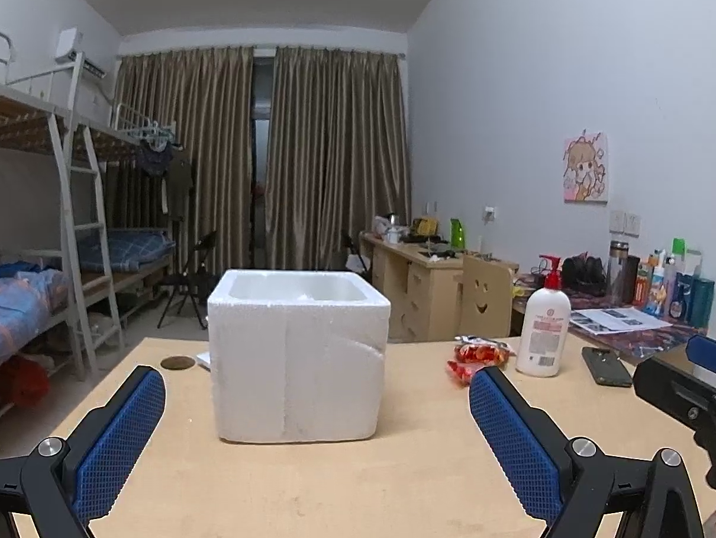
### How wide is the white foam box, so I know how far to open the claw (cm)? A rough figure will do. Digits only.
17

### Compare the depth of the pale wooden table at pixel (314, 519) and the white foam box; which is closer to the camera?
pale wooden table

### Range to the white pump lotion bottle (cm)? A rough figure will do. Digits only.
49

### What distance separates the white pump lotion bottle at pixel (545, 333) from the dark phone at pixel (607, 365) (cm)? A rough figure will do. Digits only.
17

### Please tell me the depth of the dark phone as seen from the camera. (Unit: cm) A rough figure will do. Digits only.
48

